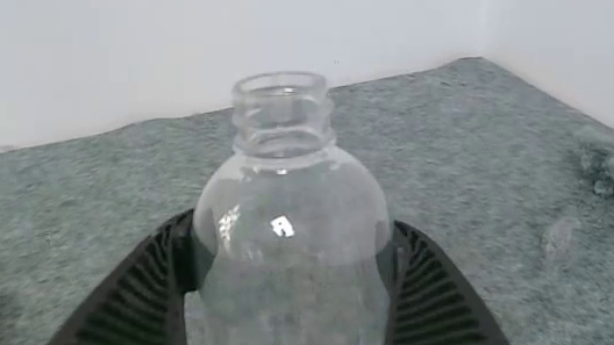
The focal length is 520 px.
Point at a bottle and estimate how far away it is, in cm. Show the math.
Position in the image: (293, 227)
Edges: (193, 235), (391, 235)
Size in pixels = 391 - 193 = 198 px
True size ~ 4.5 cm
Depth = focal length * true size / size in pixels = 520 * 4.5 / 198 = 11.8 cm
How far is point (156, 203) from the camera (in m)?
0.41
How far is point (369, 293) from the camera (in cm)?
11.6
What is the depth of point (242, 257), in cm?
11.2
